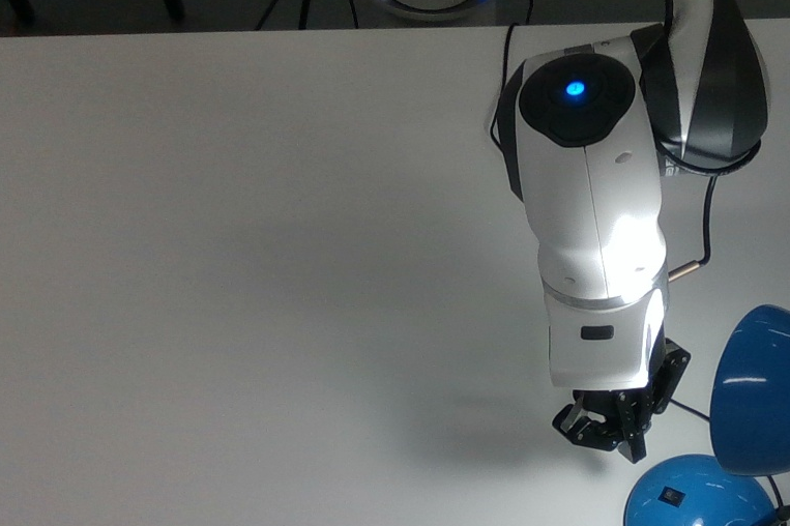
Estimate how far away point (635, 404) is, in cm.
74.6
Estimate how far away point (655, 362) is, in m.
0.680
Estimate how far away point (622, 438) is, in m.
0.758
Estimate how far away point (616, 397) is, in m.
0.708
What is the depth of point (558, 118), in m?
0.527
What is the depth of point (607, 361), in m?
0.594
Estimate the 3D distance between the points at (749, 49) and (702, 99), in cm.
4.7
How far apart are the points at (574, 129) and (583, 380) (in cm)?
16.3
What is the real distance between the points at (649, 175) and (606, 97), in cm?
5.8
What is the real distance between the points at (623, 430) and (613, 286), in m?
0.186
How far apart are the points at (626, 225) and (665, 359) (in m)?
0.204
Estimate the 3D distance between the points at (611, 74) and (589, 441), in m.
0.298
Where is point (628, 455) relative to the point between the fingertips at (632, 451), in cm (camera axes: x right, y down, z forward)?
-0.5, 0.1, -1.4
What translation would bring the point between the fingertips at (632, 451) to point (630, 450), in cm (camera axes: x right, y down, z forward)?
-0.4, -0.3, -1.8
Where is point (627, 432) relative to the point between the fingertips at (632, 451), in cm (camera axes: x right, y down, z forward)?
-0.9, -2.0, -4.5
